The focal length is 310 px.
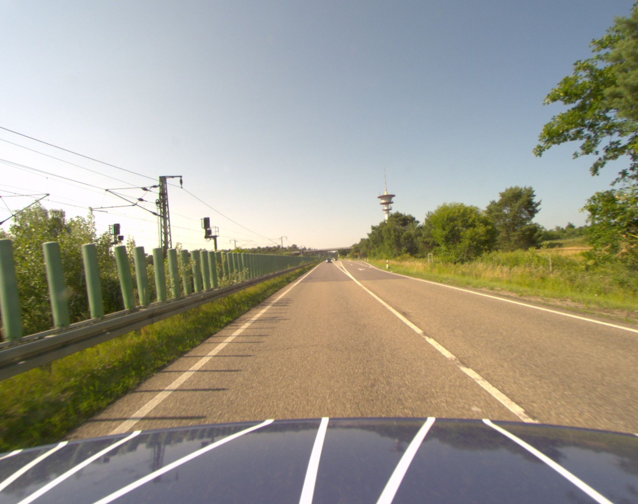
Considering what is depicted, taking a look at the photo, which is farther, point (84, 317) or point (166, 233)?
point (166, 233)

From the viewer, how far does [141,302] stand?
6.33 m

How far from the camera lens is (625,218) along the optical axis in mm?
10460

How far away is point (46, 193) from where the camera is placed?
80.4 ft

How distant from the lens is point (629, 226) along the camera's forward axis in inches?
439

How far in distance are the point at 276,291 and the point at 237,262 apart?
2955 mm

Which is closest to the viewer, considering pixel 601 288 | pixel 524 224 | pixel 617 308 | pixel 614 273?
pixel 617 308

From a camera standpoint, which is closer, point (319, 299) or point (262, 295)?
point (319, 299)

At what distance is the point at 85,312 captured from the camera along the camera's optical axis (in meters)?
5.04

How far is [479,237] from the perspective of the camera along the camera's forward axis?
69.2 ft

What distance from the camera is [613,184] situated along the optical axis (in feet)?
32.5

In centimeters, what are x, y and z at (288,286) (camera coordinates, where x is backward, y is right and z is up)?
(-1888, -184, -209)

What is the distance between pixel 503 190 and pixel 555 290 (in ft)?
252

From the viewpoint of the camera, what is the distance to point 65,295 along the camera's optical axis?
23.8 feet

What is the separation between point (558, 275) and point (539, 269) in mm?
1297

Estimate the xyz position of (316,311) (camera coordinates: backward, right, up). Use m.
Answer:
(-9.64, -0.08, -1.86)

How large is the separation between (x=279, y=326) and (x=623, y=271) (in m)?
13.1

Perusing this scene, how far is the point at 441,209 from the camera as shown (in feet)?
79.3

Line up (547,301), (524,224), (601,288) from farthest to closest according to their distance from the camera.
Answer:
(524,224) > (601,288) > (547,301)

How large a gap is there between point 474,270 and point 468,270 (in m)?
0.36

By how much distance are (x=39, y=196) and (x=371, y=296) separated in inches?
1080

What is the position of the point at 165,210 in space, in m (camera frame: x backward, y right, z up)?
(-24.20, -11.71, 3.14)

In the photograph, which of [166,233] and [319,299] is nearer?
[319,299]
